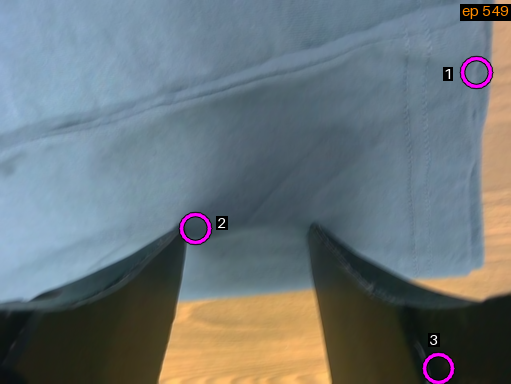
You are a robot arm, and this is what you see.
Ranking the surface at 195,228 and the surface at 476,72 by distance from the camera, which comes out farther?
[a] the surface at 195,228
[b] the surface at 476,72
[a] the surface at 195,228

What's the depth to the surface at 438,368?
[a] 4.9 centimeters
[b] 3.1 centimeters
[a] 4.9 centimeters

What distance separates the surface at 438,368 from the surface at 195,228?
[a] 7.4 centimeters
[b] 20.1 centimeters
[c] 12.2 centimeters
[c] 12.2 centimeters

